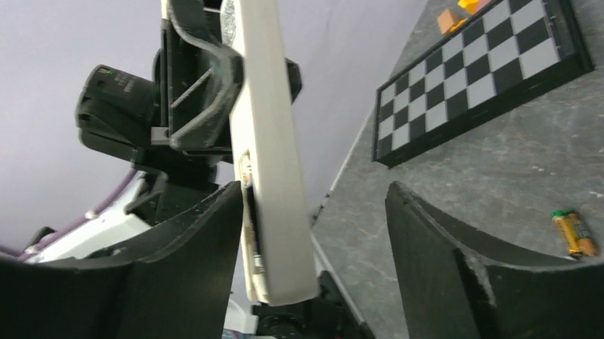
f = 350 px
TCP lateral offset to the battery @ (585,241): 22.9 centimetres to the right
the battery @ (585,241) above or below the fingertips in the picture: below
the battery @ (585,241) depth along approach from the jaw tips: 4.2 centimetres
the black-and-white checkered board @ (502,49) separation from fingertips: 37.6 centimetres
